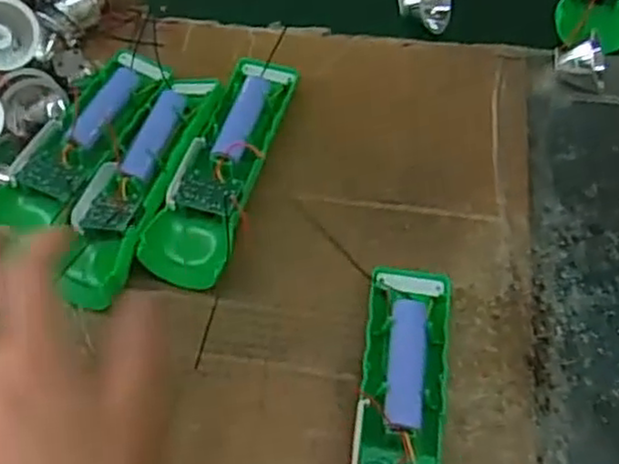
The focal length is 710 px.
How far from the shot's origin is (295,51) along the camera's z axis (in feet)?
1.510

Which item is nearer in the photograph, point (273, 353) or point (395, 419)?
point (395, 419)

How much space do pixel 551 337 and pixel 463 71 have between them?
0.568ft

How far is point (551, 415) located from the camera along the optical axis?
37.9 cm

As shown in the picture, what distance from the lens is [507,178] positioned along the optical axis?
431 millimetres

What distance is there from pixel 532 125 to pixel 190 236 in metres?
0.222

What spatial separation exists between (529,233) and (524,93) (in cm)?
9.5

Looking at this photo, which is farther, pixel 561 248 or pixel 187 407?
pixel 561 248

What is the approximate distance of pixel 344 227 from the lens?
42.2 centimetres

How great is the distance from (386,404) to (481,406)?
0.058 meters

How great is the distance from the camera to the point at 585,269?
1.346 feet

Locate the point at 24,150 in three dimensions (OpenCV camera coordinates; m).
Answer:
(-0.166, -0.047, 0.400)

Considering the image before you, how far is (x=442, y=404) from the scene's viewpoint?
0.356m

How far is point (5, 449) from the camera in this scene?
0.252 metres

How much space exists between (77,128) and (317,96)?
0.150 metres

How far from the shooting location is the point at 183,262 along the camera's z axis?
395mm

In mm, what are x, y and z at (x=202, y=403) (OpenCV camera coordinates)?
(-55, 88, 369)

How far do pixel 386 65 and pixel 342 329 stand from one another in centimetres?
17.5

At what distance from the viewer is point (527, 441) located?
1.214 feet

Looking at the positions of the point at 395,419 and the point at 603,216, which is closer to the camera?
the point at 395,419

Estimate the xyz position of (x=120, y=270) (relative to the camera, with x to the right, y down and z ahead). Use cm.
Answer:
(-10.0, 2.0, 37.1)
